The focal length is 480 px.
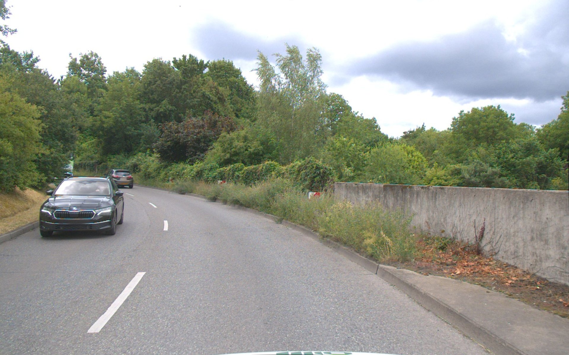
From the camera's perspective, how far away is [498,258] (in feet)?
23.7

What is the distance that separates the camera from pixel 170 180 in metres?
39.1

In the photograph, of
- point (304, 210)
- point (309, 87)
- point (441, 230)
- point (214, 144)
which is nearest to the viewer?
point (441, 230)

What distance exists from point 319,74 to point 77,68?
56430mm

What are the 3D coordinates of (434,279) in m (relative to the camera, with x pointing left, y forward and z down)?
(-1.96, 6.42, 1.34)

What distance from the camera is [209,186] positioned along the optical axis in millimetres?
31026

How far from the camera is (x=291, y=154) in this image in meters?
36.0

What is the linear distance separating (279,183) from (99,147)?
4118 centimetres

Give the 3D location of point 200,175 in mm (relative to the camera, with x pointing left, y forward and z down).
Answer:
(6503, 35183, 88)

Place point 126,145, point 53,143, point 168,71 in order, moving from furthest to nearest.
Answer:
point 168,71 → point 126,145 → point 53,143

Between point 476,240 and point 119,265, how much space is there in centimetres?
613

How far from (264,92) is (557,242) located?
1247 inches

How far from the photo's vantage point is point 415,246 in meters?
7.75

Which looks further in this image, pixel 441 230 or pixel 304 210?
pixel 304 210

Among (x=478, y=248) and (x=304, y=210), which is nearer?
(x=478, y=248)

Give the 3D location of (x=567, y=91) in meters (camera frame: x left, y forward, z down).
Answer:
(-37.22, 63.99, -10.56)

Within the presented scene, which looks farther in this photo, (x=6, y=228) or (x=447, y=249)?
(x=6, y=228)

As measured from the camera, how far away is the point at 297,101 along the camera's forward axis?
114 feet

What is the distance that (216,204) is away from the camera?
2541 cm

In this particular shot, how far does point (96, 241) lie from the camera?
11.5m

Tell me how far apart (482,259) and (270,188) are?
40.0ft

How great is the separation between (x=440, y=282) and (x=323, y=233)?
16.6 feet

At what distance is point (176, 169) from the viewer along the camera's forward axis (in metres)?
39.0
